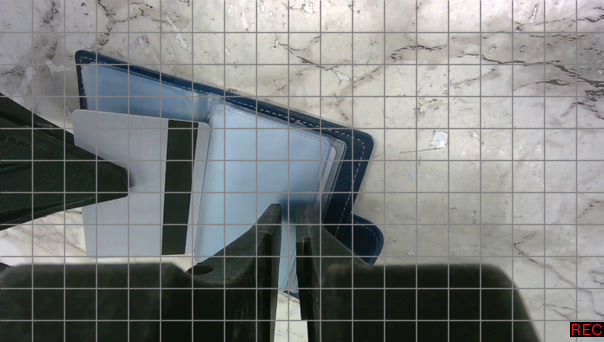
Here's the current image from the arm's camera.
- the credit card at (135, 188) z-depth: 6 inches
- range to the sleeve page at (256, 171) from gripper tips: 1 inch
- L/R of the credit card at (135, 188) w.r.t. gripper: left
